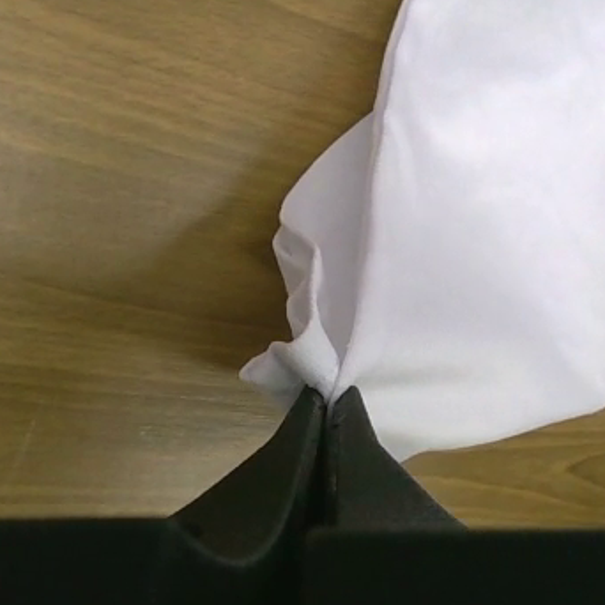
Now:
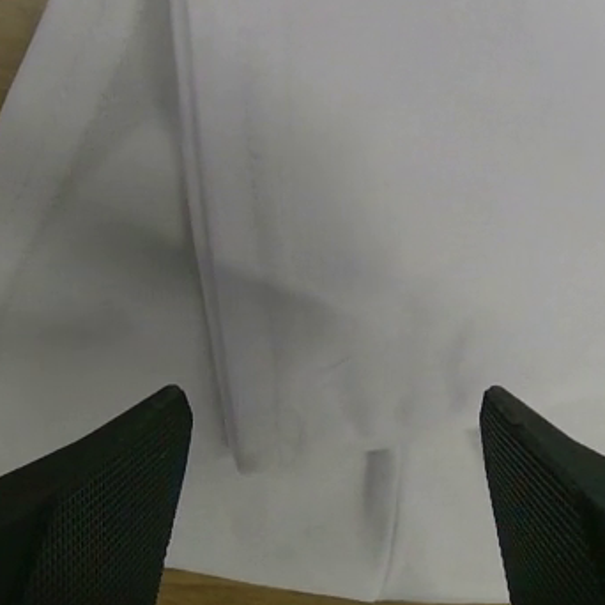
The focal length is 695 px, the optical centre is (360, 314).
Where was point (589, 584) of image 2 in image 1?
on the gripper
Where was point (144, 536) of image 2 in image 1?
on the gripper
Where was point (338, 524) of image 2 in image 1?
hidden
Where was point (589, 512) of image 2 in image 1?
on the gripper
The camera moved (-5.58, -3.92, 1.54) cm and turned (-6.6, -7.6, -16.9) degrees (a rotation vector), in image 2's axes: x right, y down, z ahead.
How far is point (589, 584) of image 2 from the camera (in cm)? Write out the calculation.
Same point in image 1: it moves with the camera, so can't triangulate
Estimated depth ≈ 7.8 cm
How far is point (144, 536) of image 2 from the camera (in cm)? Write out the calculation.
Same point in image 1: it moves with the camera, so can't triangulate
Estimated depth ≈ 11.7 cm
